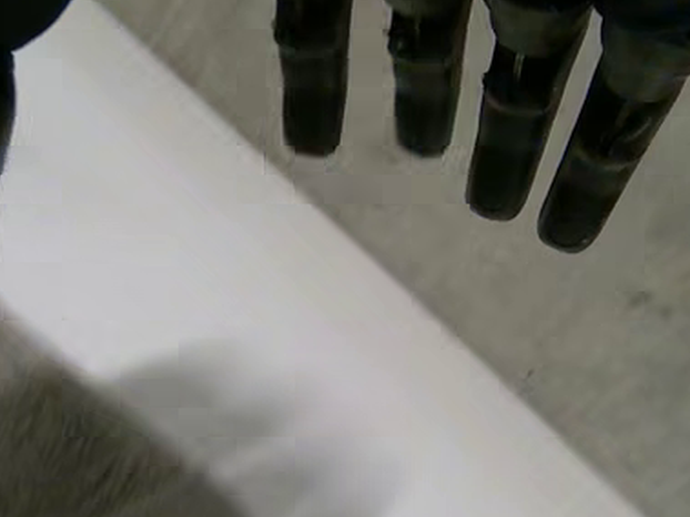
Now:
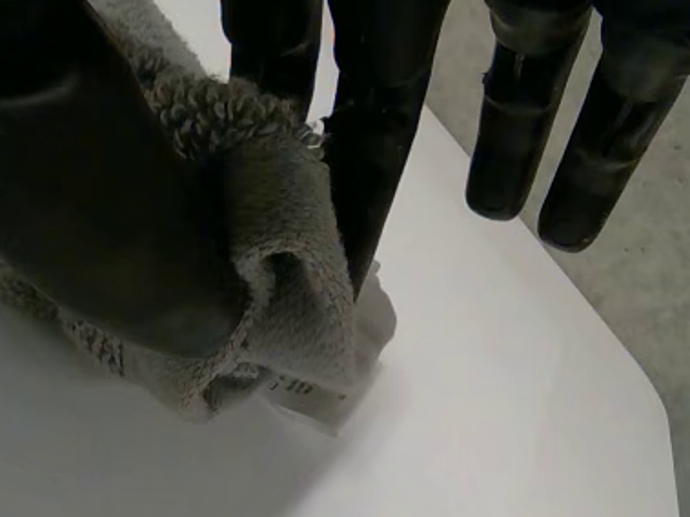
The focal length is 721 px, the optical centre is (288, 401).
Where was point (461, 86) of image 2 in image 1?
[476, 298]
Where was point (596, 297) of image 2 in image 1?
out of view
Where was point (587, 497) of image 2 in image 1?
out of view
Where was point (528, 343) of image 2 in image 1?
out of view
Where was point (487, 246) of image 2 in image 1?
[538, 507]
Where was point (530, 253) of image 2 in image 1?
[586, 491]
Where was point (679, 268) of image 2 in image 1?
out of view
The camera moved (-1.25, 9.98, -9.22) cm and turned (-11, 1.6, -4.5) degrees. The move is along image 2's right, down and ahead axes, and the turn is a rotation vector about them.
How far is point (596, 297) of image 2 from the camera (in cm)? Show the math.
In image 1: out of view, so can't triangulate
Estimated depth ≈ 62.1 cm
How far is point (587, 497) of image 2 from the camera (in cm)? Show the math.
In image 1: out of view, so can't triangulate
Estimated depth ≈ 36.6 cm
